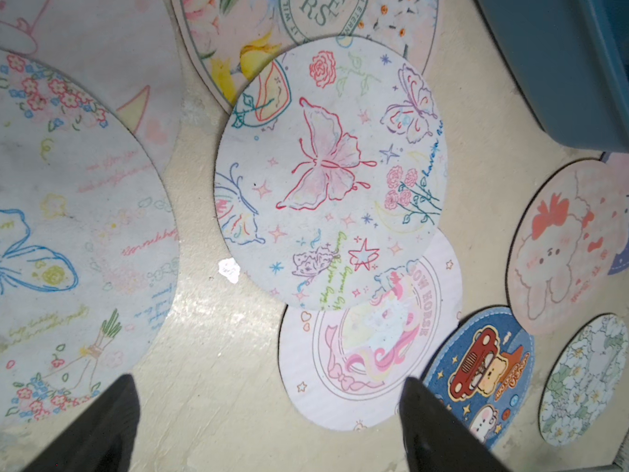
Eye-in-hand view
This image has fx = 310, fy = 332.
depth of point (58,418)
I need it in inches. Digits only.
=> 6.7
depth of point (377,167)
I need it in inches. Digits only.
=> 8.8
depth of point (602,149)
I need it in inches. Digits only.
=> 9.8
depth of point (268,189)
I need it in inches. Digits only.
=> 7.5
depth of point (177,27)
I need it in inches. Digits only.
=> 5.8
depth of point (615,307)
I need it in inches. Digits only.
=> 17.1
